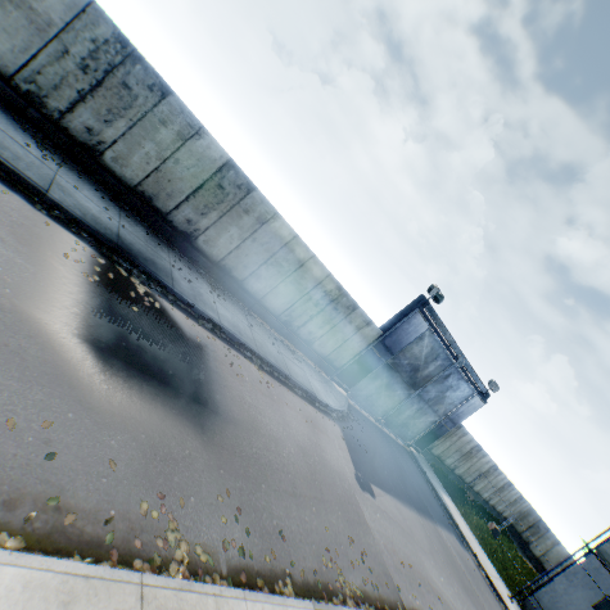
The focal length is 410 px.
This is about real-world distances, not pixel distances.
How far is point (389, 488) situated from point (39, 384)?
571 inches

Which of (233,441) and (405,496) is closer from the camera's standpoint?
(233,441)

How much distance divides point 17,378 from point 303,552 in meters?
6.24

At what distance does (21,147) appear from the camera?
979 centimetres

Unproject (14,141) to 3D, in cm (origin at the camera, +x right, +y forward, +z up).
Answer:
(-664, 970, 377)

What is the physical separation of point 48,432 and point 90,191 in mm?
7888

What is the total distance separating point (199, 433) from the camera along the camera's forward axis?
8.35 meters

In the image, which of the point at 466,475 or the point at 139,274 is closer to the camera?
the point at 139,274

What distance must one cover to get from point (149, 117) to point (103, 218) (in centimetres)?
327

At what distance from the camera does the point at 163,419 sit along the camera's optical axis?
771cm

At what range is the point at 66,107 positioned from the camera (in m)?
11.0

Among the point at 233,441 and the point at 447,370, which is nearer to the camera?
the point at 233,441

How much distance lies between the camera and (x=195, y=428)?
8.36 meters

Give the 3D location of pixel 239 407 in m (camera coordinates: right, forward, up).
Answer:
(-1.61, 10.54, -2.57)

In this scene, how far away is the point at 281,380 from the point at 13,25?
39.6ft

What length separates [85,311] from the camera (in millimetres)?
7945

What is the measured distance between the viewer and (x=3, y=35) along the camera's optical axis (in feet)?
32.2

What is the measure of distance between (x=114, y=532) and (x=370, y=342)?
51.2 feet

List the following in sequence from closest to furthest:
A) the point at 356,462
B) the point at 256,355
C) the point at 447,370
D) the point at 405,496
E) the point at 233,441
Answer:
the point at 233,441, the point at 256,355, the point at 356,462, the point at 405,496, the point at 447,370

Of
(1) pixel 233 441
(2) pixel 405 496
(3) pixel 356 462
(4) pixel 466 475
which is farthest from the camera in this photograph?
(4) pixel 466 475

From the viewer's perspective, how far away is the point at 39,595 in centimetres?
405

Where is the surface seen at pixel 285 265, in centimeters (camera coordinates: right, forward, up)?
(-70, 1588, 156)

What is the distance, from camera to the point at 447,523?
21402 millimetres
